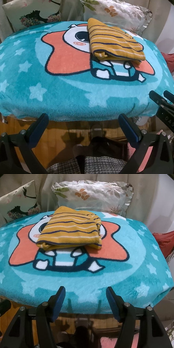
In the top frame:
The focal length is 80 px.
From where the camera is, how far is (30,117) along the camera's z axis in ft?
0.719

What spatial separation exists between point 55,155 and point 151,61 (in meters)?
1.171

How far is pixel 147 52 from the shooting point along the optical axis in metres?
0.343

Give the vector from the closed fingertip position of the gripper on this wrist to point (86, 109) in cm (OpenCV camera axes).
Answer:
(0.5, 1.5, 6.0)

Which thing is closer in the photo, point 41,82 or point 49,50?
point 41,82

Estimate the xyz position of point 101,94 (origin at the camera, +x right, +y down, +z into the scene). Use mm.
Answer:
(36, 20, 201)

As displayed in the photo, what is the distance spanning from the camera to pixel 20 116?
0.641ft

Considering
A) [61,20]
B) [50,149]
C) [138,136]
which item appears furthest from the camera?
[50,149]

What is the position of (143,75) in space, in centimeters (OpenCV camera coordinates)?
(21.6, -4.6, 25.9)

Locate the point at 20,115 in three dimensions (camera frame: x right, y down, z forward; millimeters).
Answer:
(-216, 90, 191)

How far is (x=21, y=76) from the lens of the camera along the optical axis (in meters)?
0.194

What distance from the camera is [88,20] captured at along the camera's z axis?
32.1 centimetres

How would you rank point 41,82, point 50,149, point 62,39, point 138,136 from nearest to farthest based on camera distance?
1. point 138,136
2. point 41,82
3. point 62,39
4. point 50,149

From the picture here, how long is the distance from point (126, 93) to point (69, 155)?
2.980 feet

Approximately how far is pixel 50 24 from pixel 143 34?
67.6 centimetres

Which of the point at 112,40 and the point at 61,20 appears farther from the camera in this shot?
the point at 61,20

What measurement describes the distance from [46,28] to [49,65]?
305 millimetres

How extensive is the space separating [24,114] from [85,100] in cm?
19.8

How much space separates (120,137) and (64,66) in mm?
977

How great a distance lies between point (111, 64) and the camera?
253 millimetres

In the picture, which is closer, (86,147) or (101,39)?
(101,39)

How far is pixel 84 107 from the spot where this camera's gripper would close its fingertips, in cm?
5.8

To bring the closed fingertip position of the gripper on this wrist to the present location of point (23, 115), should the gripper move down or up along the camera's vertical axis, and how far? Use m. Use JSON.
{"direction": "down", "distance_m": 0.050}

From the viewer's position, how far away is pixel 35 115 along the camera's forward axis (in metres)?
0.186

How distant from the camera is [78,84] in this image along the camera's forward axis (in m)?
0.205

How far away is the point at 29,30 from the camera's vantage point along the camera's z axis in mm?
319

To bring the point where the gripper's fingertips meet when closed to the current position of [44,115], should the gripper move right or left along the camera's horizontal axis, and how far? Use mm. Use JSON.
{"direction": "left", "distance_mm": 49}
